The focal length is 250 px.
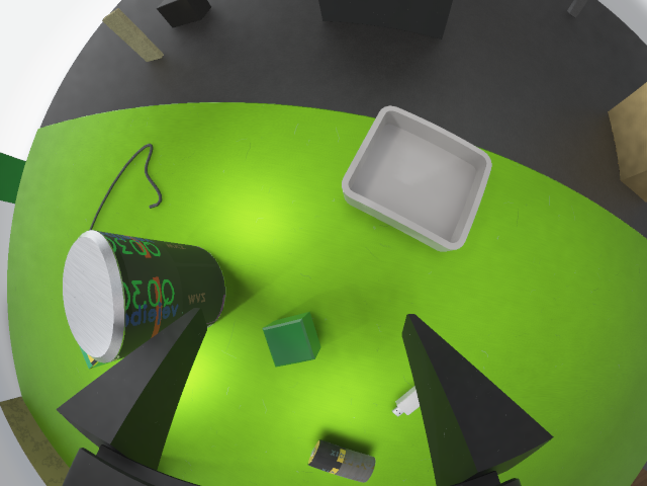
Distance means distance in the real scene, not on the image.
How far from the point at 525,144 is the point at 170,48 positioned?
2.280 meters

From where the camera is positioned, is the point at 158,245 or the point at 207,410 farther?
the point at 207,410

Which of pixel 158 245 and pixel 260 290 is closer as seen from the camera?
pixel 158 245

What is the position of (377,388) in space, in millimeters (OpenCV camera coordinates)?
(42, 112, 170)

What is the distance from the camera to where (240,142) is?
0.205 meters

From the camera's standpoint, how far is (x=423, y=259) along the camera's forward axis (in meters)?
0.175

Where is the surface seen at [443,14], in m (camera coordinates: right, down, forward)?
(0.575, -1.095, 0.767)

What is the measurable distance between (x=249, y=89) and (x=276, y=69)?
0.171m

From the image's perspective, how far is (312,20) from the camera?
105.0 centimetres

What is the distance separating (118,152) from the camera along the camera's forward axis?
0.770ft

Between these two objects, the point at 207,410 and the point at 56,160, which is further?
the point at 56,160

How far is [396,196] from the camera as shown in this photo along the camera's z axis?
179mm

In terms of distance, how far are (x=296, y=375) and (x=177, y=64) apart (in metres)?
1.857

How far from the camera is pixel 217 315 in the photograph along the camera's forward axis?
7.26 inches

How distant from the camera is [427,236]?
0.506 feet

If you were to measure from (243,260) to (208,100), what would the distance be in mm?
1276

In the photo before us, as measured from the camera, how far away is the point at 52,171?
0.276 meters
